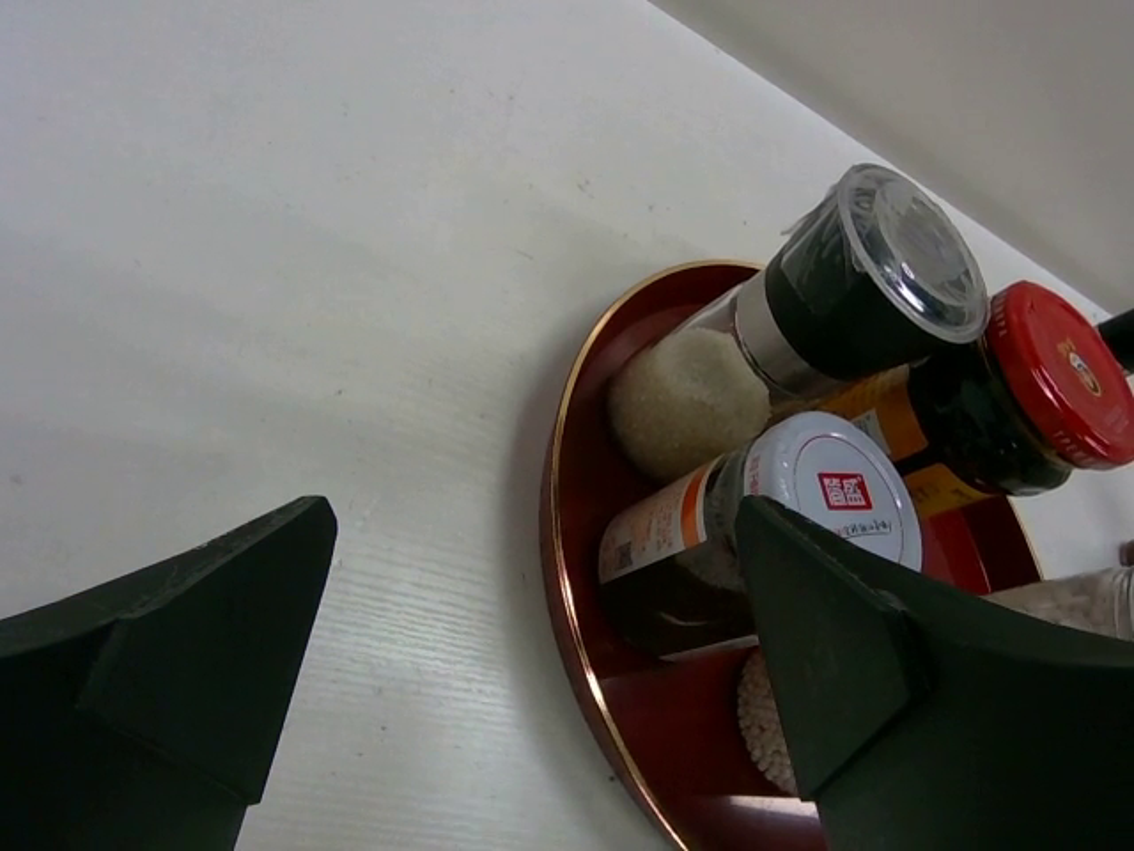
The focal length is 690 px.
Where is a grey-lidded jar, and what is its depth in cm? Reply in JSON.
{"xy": [872, 288], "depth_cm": 19.0}
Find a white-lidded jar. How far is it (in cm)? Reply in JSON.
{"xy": [670, 580], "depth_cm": 22.2}
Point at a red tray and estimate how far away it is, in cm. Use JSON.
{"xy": [663, 718], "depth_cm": 25.0}
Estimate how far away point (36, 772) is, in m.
0.07
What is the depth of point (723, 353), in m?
0.24
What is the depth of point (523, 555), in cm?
25.3
